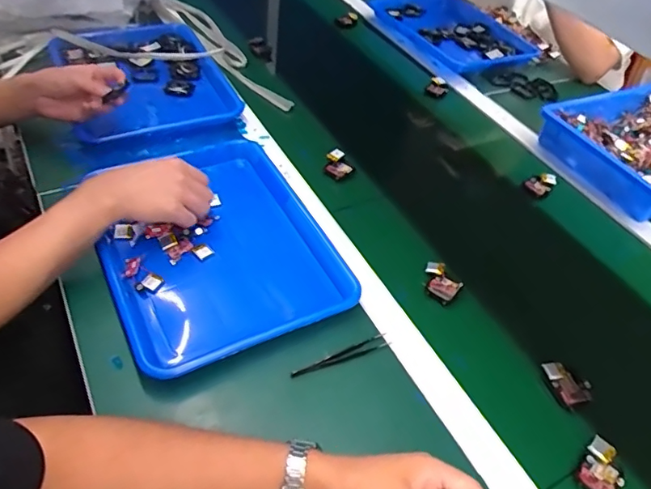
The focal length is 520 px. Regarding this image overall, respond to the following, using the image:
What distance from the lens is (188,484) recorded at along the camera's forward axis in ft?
1.32

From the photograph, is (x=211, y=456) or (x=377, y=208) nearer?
(x=211, y=456)

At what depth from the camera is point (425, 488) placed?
40.6 centimetres

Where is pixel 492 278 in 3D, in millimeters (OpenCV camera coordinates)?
(441, 91, 1375)

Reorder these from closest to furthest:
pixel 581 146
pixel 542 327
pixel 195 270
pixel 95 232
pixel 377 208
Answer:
1. pixel 95 232
2. pixel 195 270
3. pixel 377 208
4. pixel 581 146
5. pixel 542 327

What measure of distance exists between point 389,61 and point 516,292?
656mm

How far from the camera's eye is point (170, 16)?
103.6 centimetres

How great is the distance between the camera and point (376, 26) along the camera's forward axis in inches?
44.14

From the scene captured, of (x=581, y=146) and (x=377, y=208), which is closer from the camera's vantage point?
(x=377, y=208)

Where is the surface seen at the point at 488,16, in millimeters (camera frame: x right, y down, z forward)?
(355, -497, 1134)

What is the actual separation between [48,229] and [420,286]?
1.358ft

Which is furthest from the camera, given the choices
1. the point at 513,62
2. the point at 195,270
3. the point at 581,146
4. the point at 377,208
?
the point at 513,62

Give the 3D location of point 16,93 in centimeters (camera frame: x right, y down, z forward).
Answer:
(-41.7, -20.4, 70.2)

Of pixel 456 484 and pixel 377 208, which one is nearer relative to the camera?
pixel 456 484

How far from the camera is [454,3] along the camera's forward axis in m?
1.15

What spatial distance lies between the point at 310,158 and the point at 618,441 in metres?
0.89

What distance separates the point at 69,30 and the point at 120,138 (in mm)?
332

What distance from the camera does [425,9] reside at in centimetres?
113.1

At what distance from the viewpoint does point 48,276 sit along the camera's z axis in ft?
1.78

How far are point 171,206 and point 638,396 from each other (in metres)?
1.06

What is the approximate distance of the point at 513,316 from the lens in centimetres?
132.6

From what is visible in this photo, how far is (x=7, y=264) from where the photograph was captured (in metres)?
0.50

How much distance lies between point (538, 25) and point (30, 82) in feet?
3.43
